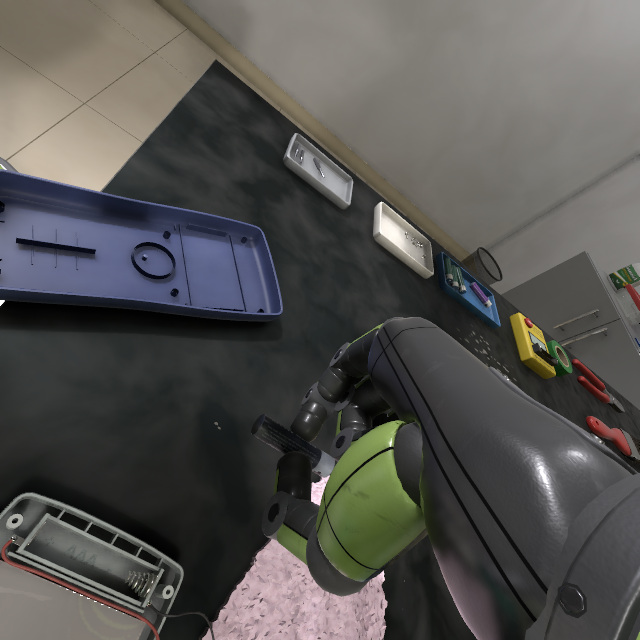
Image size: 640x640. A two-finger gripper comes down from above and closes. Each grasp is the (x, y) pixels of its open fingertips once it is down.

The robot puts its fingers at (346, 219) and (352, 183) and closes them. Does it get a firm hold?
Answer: No

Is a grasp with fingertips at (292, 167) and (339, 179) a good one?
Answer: No

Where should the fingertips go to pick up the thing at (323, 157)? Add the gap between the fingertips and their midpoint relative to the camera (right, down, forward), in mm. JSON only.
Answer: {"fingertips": [[278, 140], [330, 184]], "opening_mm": 75, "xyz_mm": [-17, -180, 414]}

